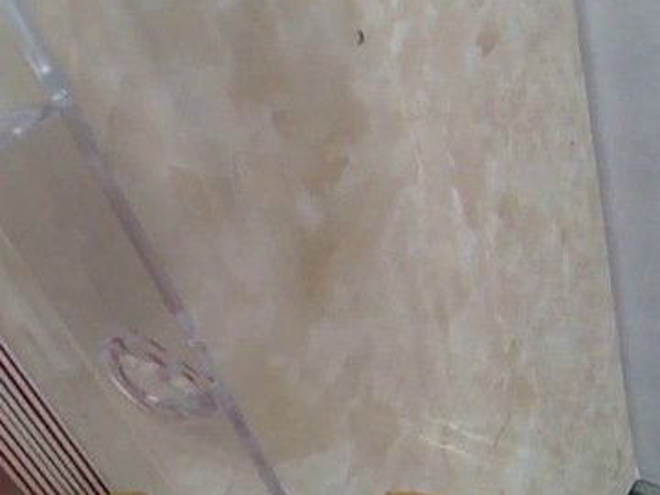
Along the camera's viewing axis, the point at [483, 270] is 35.0 centimeters out.
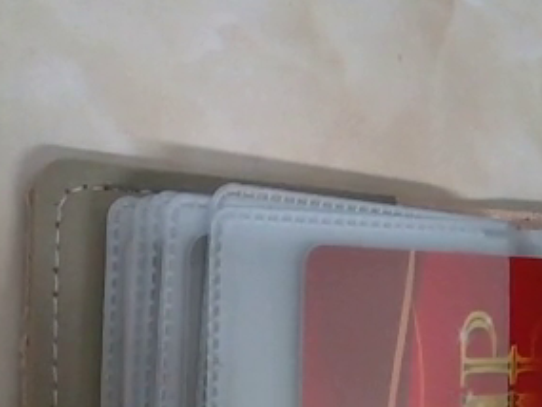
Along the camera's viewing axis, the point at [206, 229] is 9.3 centimeters out.
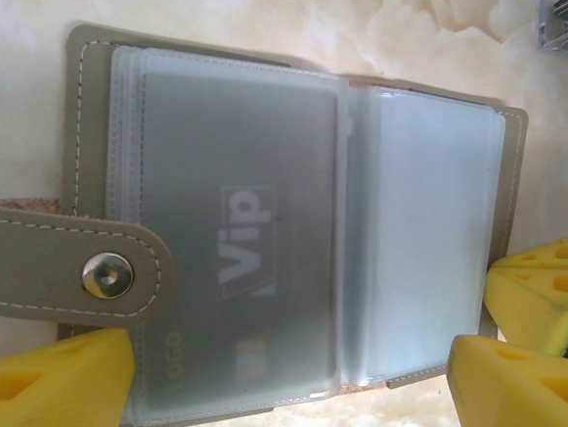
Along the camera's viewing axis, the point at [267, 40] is 11.4 centimeters out.
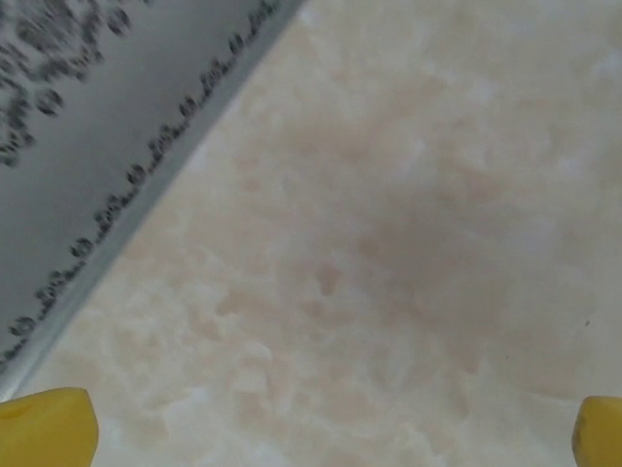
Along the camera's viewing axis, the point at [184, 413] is 21.6 centimeters out.
